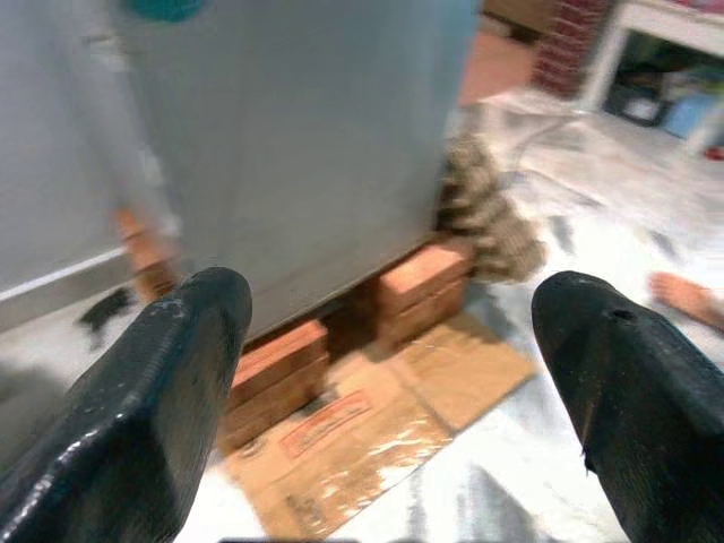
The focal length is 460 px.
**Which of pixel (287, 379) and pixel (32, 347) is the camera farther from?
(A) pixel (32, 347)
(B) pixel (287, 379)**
A

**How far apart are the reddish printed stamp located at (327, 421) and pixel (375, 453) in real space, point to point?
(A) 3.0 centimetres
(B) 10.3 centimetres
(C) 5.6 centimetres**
B

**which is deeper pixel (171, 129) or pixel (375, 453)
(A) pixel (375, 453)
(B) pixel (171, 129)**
A

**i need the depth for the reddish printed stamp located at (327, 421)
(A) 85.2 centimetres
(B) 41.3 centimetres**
A

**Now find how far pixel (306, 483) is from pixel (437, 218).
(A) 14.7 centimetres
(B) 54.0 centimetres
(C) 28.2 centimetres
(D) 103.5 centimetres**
B

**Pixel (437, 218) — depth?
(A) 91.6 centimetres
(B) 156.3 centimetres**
A

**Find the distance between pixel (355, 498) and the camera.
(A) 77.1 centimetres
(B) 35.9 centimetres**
A

